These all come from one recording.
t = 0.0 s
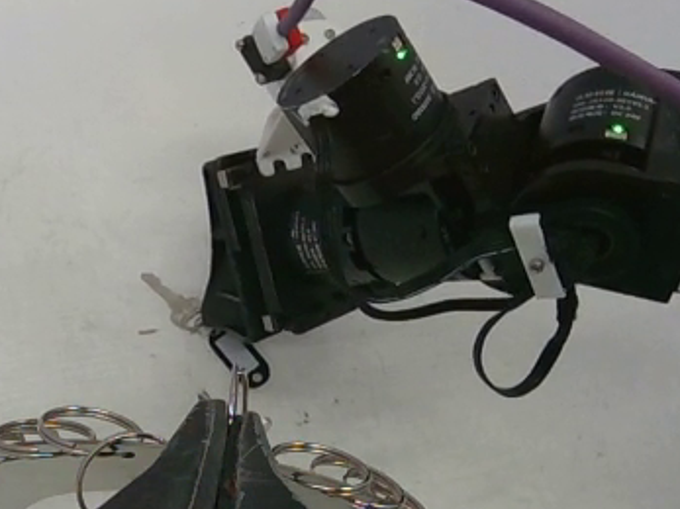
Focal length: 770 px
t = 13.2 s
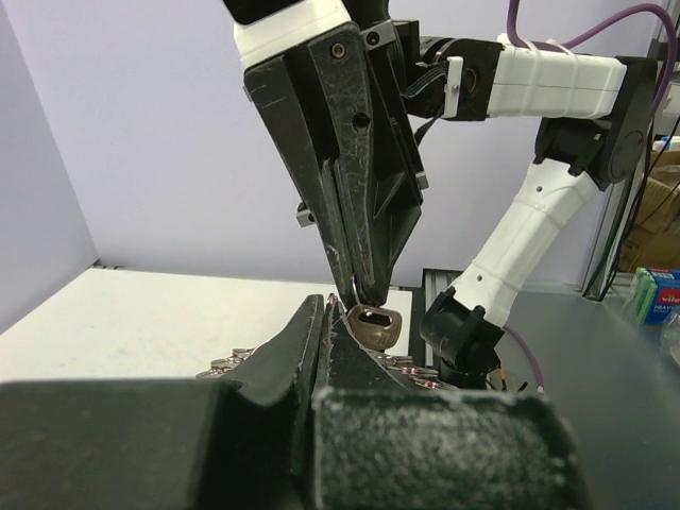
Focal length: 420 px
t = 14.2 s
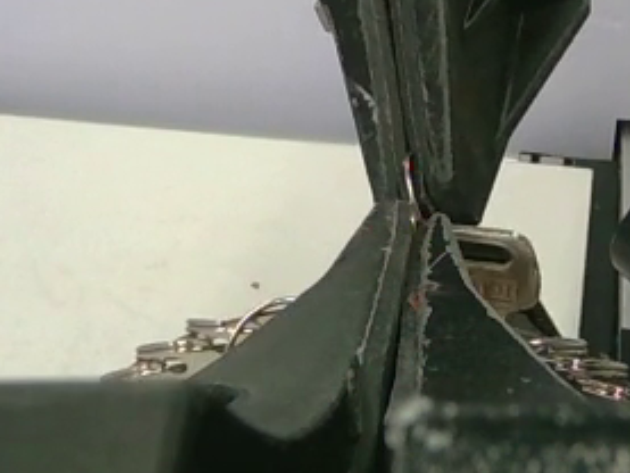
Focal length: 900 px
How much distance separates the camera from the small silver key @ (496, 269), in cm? 15.7
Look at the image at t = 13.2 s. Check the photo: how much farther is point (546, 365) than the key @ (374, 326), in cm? 43.6
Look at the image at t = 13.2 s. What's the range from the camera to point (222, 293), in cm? 79.9
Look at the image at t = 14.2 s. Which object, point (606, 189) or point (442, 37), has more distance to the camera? point (606, 189)
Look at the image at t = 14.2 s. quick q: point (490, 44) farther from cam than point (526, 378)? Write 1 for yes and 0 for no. 1
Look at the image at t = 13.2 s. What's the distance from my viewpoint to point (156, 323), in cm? 72.8
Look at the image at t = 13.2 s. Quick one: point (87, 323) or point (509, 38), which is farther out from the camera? point (87, 323)
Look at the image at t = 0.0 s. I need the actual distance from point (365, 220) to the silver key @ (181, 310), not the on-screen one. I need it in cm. 19.3
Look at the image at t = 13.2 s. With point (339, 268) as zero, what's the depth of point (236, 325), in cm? 53.3
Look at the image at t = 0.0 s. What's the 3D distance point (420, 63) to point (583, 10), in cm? 61.3
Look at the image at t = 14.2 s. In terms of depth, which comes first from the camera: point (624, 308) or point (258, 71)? point (624, 308)
